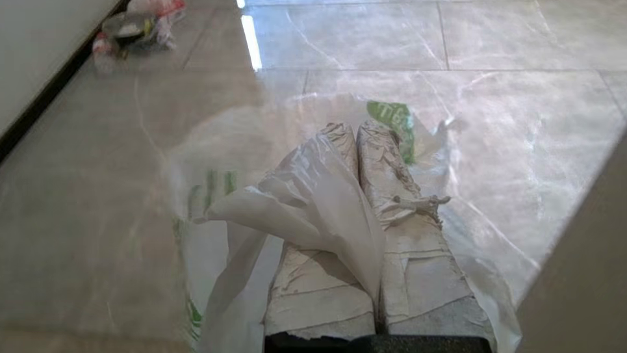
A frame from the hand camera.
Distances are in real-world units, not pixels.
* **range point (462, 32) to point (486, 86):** 0.286 m
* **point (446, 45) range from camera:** 1.278 m
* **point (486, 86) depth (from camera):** 1.135 m
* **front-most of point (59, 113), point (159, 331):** Point (159, 331)
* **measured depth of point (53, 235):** 0.932 m
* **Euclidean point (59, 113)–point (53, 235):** 0.464 m
